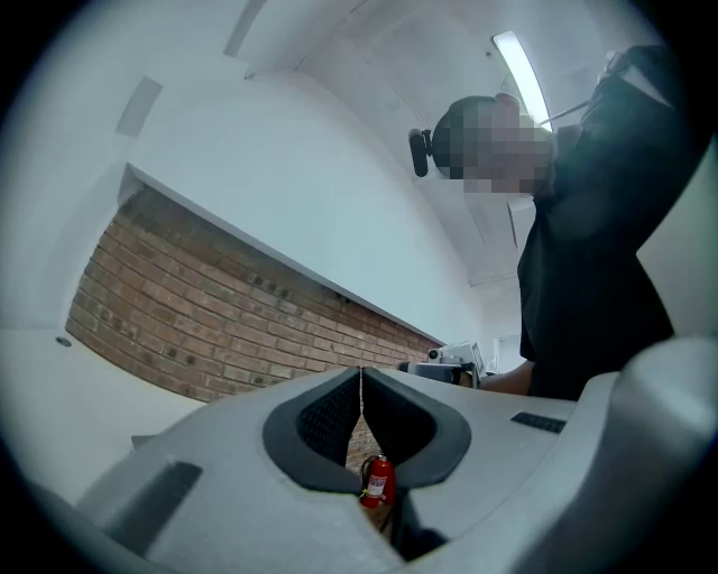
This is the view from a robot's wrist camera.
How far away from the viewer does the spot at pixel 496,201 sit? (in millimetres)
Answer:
1798
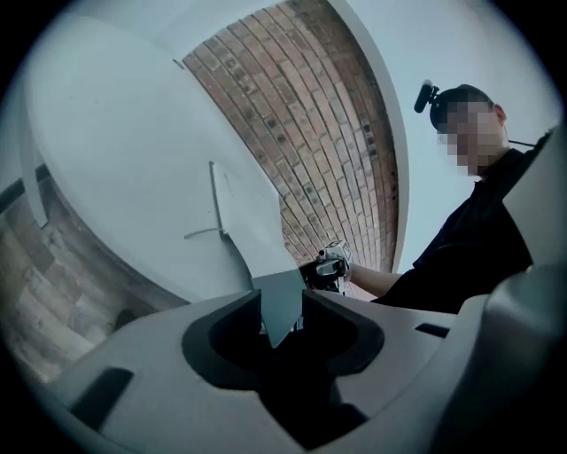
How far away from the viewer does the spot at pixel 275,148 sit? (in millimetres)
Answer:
565
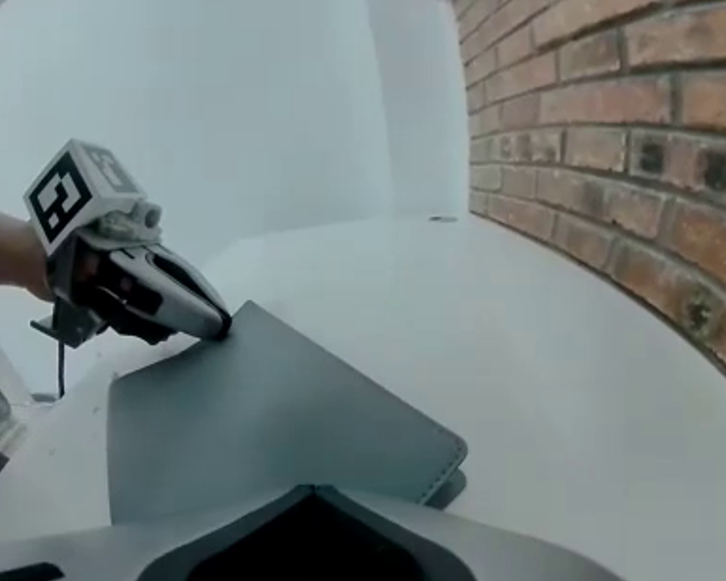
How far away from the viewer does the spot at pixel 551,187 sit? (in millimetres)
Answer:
413
